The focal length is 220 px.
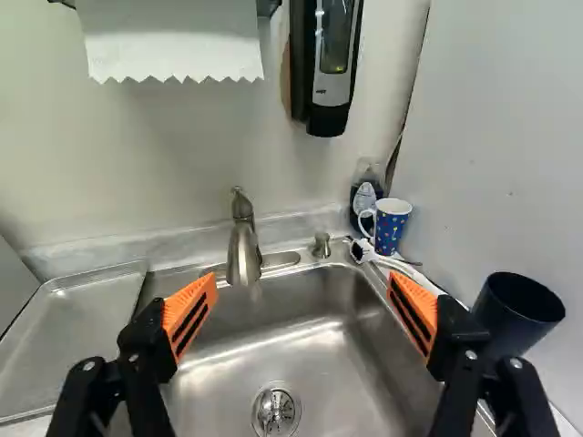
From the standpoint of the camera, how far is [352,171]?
2.088 feet

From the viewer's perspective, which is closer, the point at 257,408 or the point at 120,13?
the point at 120,13

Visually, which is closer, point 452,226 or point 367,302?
point 452,226

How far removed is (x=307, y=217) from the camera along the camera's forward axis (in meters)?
0.646

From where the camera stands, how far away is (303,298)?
23.81 inches

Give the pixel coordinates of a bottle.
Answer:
(365, 196)

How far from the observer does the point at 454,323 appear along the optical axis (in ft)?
0.374

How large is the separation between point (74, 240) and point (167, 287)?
236 mm

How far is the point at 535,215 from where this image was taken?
1.024 ft

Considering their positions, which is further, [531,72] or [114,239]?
[114,239]

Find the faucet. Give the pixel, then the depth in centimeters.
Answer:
(244, 246), 33.0 centimeters

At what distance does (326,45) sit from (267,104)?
16.5 centimetres

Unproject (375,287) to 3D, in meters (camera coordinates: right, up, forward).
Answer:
(0.180, -0.144, 0.518)

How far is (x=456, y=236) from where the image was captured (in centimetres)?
44.4

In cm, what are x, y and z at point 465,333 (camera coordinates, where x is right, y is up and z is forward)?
(8.3, -5.4, 10.7)

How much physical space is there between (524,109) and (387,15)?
1.122 feet

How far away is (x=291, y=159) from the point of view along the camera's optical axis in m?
0.567

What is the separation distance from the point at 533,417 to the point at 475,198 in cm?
41.5

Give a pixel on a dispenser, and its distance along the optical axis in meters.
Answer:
(330, 67), 0.401 meters

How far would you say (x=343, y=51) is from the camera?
1.287 feet

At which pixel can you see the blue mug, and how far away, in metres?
[390, 228], 0.546 metres
